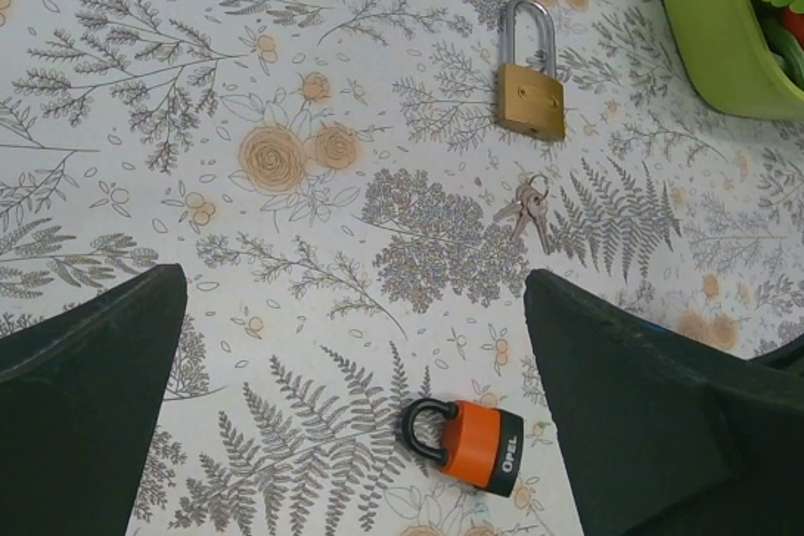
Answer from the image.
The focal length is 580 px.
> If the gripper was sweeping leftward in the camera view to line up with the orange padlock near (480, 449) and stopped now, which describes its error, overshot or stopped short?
overshot
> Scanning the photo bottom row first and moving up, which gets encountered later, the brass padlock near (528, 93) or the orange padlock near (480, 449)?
the brass padlock
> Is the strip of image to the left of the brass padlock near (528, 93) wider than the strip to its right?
yes
